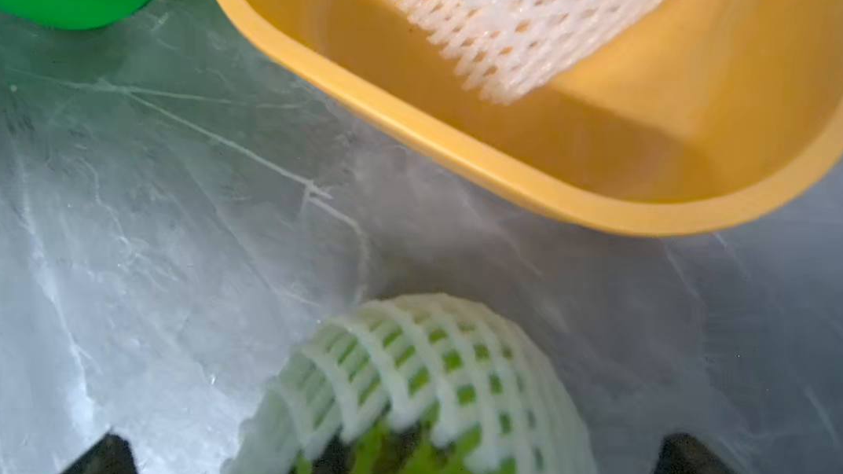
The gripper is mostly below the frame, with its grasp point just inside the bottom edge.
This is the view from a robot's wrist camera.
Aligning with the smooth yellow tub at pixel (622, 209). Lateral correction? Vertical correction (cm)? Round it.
5 cm to the right, then 3 cm up

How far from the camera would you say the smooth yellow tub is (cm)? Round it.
11 cm

